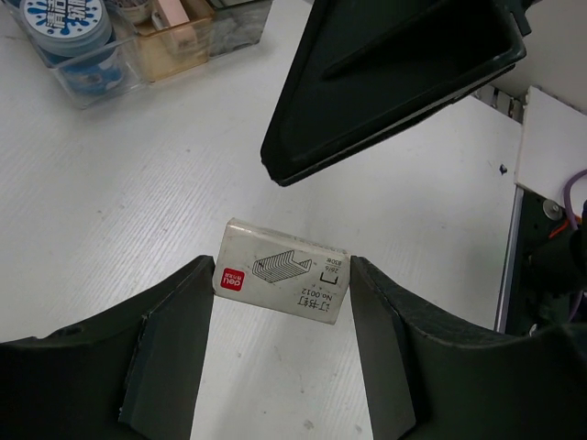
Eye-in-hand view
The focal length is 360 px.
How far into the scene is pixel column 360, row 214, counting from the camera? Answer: 0.390m
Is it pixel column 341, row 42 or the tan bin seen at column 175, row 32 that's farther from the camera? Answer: the tan bin seen at column 175, row 32
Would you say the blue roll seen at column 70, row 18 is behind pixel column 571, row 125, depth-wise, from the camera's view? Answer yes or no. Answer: no
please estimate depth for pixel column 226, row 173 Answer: 0.364m
